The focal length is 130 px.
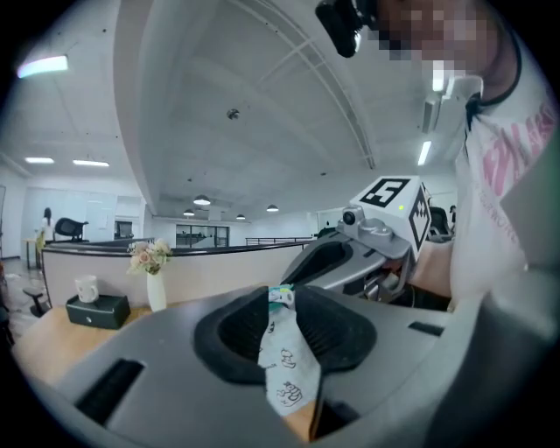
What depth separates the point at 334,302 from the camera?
63mm

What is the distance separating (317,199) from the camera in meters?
5.173

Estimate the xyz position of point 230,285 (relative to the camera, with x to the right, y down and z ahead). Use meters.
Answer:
(-0.294, 0.386, 0.708)

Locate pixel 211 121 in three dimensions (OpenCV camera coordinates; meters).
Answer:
(-1.474, -2.141, 2.228)

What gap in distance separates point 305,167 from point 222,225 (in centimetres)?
445.5

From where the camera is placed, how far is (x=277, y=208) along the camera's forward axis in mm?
5776

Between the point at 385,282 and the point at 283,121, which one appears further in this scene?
the point at 283,121

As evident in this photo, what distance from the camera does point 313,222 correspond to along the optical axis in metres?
5.806

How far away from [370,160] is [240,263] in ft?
15.479

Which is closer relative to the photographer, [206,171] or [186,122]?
[186,122]

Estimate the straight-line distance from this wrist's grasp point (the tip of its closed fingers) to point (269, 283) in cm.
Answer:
92.4

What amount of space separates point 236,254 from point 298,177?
4.539m

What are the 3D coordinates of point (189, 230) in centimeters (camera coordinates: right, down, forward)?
(-422.5, 45.2, 542.0)

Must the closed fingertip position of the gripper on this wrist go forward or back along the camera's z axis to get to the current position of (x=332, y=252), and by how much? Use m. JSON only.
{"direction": "forward", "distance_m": 0.046}

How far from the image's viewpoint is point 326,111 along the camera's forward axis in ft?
7.155

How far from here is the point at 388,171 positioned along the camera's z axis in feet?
11.549

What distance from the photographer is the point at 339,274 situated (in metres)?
0.110

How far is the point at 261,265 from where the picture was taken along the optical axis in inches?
35.07

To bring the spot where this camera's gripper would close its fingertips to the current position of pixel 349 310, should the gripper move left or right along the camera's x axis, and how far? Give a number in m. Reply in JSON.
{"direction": "right", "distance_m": 0.025}

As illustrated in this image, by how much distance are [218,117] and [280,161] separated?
84.48 inches

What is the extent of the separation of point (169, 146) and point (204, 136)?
1.064m

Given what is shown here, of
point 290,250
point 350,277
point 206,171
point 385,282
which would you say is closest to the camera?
point 350,277

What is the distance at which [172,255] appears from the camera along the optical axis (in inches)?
19.94

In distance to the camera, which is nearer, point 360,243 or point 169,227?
point 360,243

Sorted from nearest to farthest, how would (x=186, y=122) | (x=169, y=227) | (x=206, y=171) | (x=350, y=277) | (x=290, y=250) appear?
(x=350, y=277), (x=290, y=250), (x=186, y=122), (x=206, y=171), (x=169, y=227)

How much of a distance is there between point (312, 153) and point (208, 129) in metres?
2.827

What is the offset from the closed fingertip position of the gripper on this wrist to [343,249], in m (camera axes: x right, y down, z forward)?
(0.066, -0.020, 0.033)
